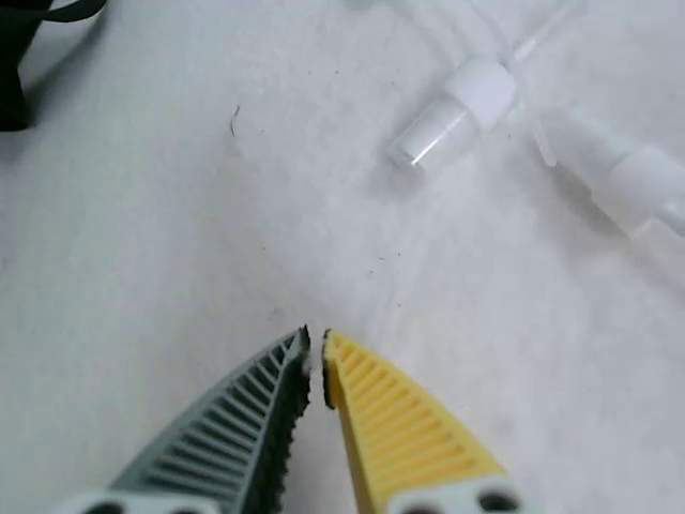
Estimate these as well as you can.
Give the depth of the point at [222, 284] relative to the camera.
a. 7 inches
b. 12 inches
a
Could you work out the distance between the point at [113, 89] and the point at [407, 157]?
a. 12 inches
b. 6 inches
b
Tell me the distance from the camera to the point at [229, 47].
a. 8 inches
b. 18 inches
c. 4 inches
a
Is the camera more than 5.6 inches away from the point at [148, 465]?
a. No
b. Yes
a
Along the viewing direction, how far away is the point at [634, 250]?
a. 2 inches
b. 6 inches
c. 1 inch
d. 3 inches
b
